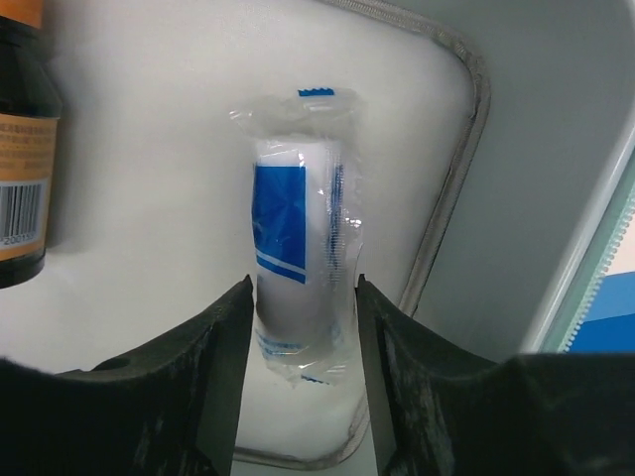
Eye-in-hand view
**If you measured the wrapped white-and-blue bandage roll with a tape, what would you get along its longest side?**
around 11.0 cm

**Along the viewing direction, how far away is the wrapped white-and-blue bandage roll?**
around 12.8 cm

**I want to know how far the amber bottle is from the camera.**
around 11.9 cm

